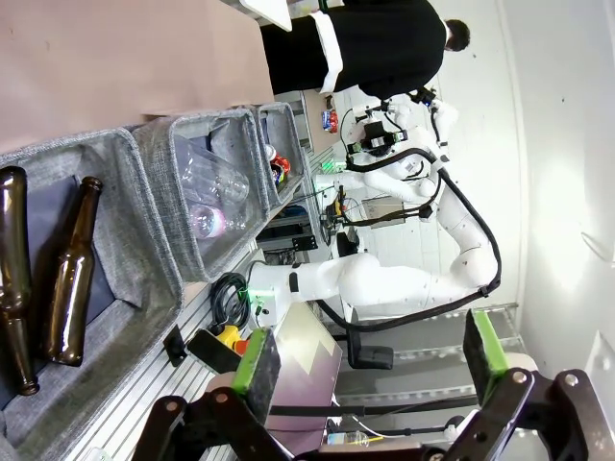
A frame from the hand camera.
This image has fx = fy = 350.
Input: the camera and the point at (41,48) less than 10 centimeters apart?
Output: no
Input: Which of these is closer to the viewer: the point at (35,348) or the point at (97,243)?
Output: the point at (35,348)
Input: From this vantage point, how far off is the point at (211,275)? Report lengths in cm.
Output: 47.2 centimeters
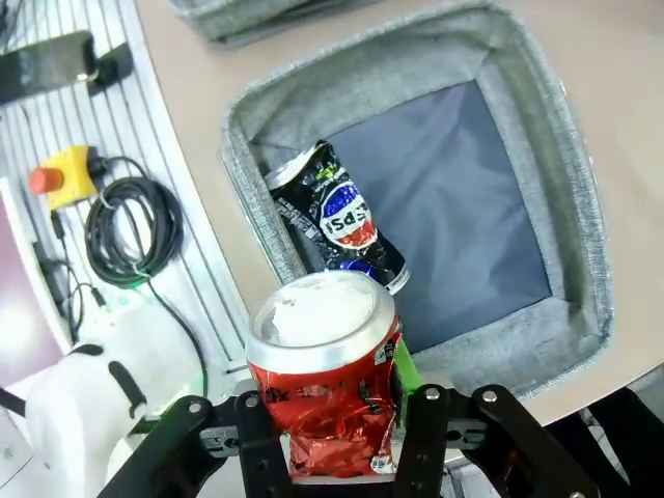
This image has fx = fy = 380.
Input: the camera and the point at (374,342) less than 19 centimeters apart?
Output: yes
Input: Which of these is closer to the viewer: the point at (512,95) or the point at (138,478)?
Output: the point at (138,478)
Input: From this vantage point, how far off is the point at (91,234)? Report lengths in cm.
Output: 46.2 centimeters
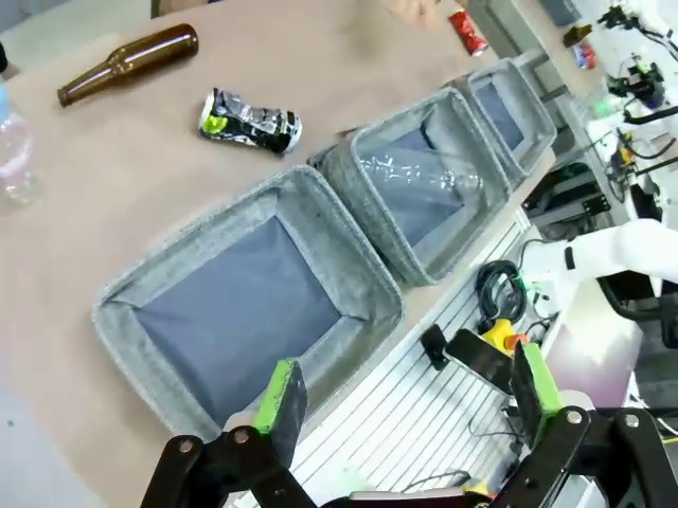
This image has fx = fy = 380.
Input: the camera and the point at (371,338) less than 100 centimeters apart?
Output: yes
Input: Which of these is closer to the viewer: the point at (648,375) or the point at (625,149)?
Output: the point at (625,149)
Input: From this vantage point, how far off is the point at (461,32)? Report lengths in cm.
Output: 79.8 centimeters
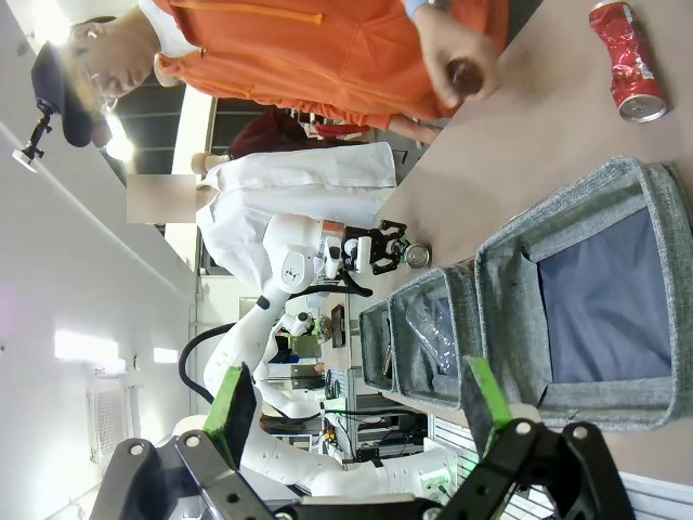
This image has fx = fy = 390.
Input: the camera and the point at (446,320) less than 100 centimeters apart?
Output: yes
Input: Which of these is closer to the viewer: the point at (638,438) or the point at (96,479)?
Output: the point at (638,438)
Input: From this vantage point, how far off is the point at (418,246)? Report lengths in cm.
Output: 85.9 centimeters
